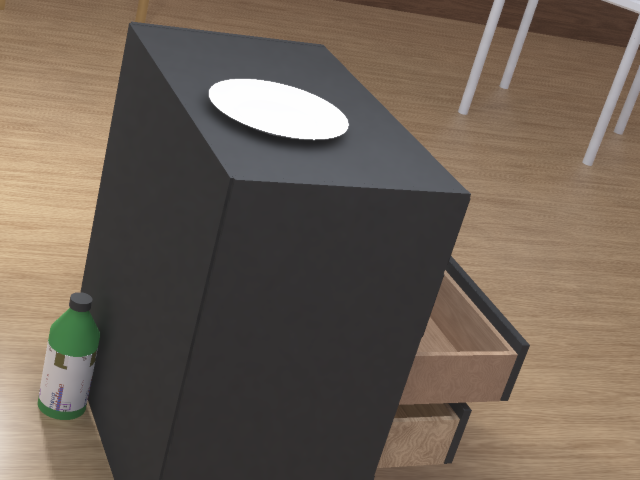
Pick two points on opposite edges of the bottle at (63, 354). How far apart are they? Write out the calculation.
Actual span ≈ 6.7 cm
Edges: (46, 351), (94, 360)
Span in the image = √((94 - 46)² + (360 - 351)²) = 49 px
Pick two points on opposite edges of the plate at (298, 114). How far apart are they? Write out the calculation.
Actual span ≈ 16.7 cm
Edges: (209, 92), (347, 127)
Span in the image = √((347 - 209)² + (127 - 92)²) = 142 px
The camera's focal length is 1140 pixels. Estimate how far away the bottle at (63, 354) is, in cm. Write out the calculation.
Depth = focal length × actual span / span in the image = 1140 × 6.7 / 49 = 155.9 cm
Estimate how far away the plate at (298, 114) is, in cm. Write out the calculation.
Depth = focal length × actual span / span in the image = 1140 × 16.7 / 142 = 134.1 cm
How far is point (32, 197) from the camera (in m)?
2.168
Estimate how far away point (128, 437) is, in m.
1.476
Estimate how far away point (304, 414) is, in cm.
138.6
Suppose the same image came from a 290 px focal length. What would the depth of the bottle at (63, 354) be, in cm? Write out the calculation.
Depth = focal length × actual span / span in the image = 290 × 6.7 / 49 = 39.7 cm
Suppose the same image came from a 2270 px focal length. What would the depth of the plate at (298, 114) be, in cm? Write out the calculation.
Depth = focal length × actual span / span in the image = 2270 × 16.7 / 142 = 267.0 cm
